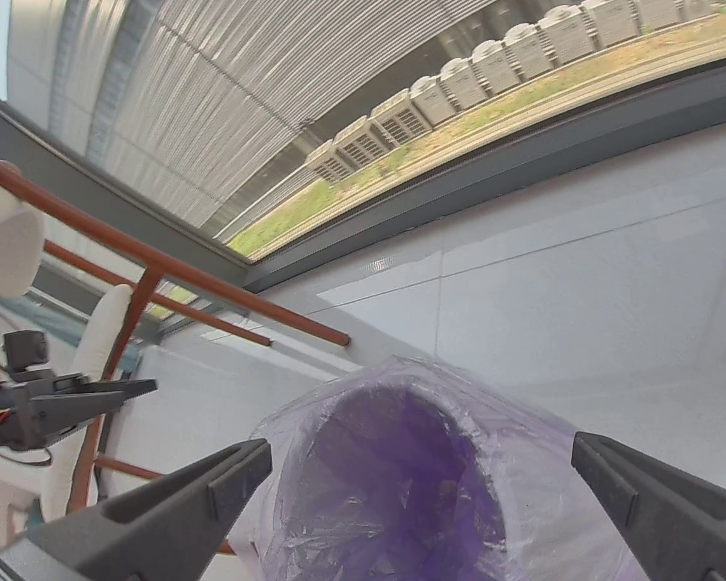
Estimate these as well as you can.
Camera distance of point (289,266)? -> 0.944 meters
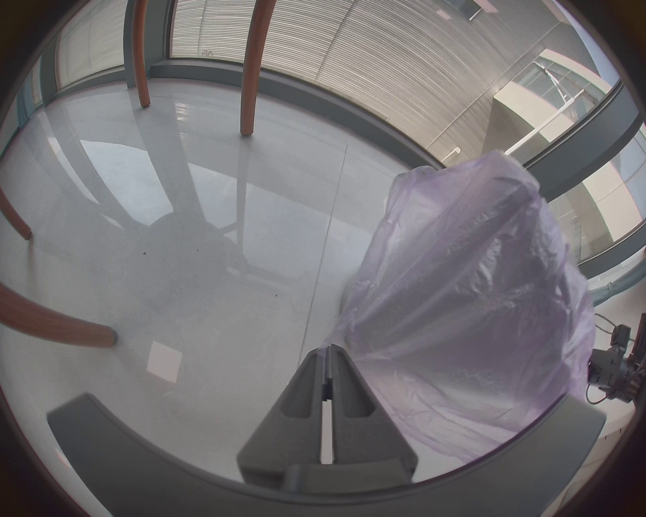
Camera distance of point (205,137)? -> 0.258 meters
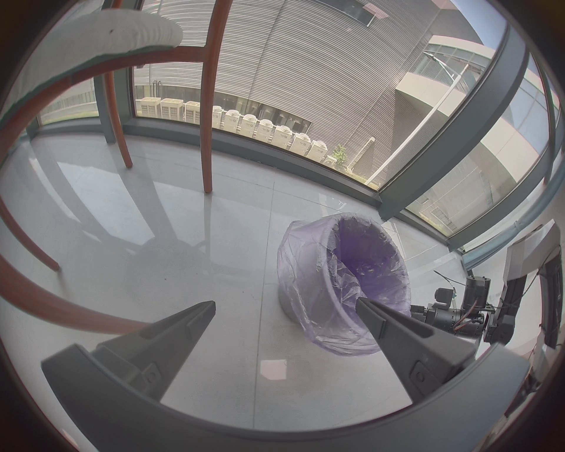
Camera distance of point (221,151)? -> 0.579 meters
